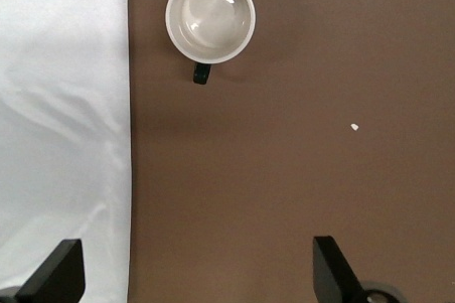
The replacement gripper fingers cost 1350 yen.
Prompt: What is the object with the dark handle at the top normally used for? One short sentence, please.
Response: It is normally used for drinking beverages such as coffee or tea.

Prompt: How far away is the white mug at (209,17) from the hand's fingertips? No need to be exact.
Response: 15 in.

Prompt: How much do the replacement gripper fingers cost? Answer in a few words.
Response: 1350 yen

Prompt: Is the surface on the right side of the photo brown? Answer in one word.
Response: Yes

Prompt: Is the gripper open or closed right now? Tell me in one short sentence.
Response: The gripper is open, with its two black fingers spread apart.

